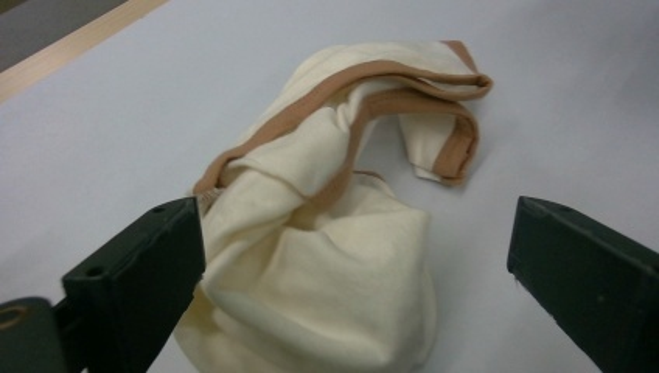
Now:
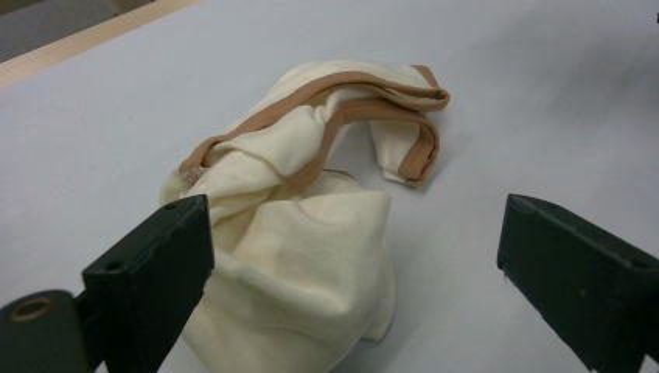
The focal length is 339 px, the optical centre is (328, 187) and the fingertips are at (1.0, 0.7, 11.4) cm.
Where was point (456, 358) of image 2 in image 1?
out of view
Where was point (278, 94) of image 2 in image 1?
[295, 91]
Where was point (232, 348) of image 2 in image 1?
out of view
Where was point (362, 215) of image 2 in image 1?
[400, 245]
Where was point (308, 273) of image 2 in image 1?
[342, 317]
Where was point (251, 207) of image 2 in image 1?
[272, 231]
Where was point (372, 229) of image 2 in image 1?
[411, 262]
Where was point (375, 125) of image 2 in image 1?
[404, 116]
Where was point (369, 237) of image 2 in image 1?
[409, 272]
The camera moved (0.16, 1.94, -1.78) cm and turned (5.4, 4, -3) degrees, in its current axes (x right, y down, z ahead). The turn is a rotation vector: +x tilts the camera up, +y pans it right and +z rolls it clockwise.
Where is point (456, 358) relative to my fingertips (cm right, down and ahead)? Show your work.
Match in image 1: out of view, so can't triangulate
Estimated depth: about 14.8 cm
Right of the camera = (x - centre x) * depth / focal length = (456 - 328) * 14.8 / 339 = 5.6 cm
Down from the camera = (y - centre y) * depth / focal length = (358 - 187) * 14.8 / 339 = 7.5 cm
From the fingertips = (right, down, depth) - fingertips = (5.6, 7.5, 14.8) - (1.0, 0.7, 11.4) = (4.6, 6.8, 3.4) cm
Between the fingers? no
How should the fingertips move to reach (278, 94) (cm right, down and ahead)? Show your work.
Match in image 1: (295, 91)
Lens distortion: small
With the camera's turn undone = (295, 91) rotated by (-5.4, -4, 3) degrees = (276, 122)
Parallax in y = 122 - 94 = 28 px
Pixels from centre = 122 - 187 = -65 px
Depth = (focal length * move down - pixels from centre * move ahead) / parallax = (339 * 1.94 - (-65) * (-1.78)) / 28 = (657.66 - 115.7) / 28 = 541.96 / 28 = 19.4 cm
Right of the camera = (x - centre x) * depth / focal length = (278 - 328) * 19.4 / 339 = -2.9 cm
Down from the camera = (y - centre y) * depth / focal length = (94 - 187) * 19.4 / 339 = -5.3 cm
From the fingertips = (right, down, depth) - fingertips = (-2.9, -5.3, 19.4) - (1.0, 0.7, 11.4) = (-3.9, -6.0, 8.0) cm
Between the fingers? no
